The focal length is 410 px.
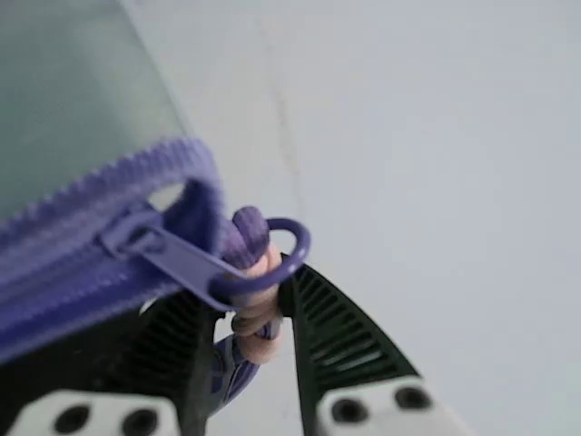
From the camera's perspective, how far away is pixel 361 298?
488 millimetres

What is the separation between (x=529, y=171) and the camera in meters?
0.529

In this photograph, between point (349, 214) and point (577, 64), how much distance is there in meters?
0.387

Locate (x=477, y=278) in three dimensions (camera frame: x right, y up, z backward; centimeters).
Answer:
(23.1, -7.8, -49.7)

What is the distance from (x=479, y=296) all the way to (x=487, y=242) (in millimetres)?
68

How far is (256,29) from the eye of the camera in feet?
1.836

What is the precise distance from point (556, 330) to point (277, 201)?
36.5cm

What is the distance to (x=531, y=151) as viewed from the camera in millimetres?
535

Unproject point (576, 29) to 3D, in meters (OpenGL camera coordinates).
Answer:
(0.412, 0.260, -0.577)

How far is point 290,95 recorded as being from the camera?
21.36 inches

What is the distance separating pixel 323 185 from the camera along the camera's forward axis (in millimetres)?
517

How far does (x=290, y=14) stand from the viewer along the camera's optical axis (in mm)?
567

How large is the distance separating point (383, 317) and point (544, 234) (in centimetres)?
22.7

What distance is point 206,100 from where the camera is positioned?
53.7cm

